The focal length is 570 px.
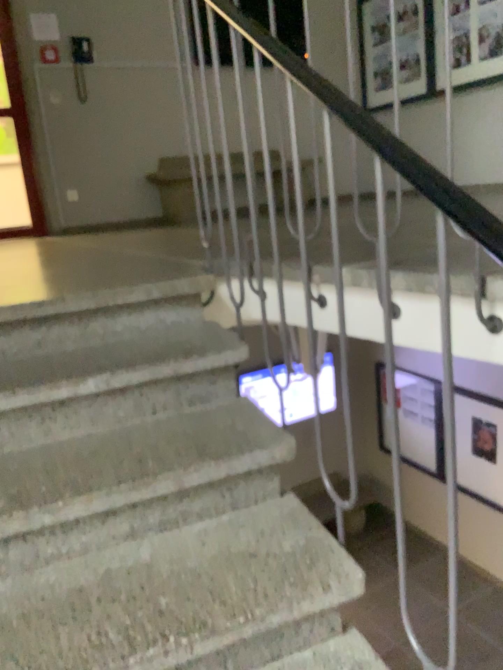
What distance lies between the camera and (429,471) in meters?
0.89

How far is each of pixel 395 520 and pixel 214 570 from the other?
1.26 feet

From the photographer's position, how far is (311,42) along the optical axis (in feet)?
4.97

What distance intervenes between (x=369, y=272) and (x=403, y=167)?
941mm

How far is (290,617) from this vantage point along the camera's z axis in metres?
1.07

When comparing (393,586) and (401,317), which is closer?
(393,586)

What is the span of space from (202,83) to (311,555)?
49.4 inches

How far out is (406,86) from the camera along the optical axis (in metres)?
1.30

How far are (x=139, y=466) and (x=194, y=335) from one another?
483mm

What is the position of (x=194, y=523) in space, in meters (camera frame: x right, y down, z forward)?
(-0.13, 0.45, 1.32)

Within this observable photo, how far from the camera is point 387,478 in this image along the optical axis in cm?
111

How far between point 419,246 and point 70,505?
1.52m

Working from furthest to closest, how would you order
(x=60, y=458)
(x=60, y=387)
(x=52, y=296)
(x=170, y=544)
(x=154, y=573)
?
(x=52, y=296) > (x=60, y=387) > (x=60, y=458) > (x=170, y=544) > (x=154, y=573)

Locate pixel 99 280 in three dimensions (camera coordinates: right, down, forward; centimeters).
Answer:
(-53, -17, 201)

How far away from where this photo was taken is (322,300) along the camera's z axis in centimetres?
149

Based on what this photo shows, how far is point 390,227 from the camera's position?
2.12 meters

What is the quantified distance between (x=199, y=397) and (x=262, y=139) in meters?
0.71

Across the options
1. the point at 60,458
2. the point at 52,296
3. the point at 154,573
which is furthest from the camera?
the point at 52,296

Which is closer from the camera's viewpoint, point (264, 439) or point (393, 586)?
point (393, 586)

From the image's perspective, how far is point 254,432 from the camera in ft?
4.64

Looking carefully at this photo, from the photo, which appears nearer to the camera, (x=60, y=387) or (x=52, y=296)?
(x=60, y=387)

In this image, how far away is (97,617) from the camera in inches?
41.2

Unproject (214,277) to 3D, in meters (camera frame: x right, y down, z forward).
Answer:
(-0.11, -0.15, 1.75)
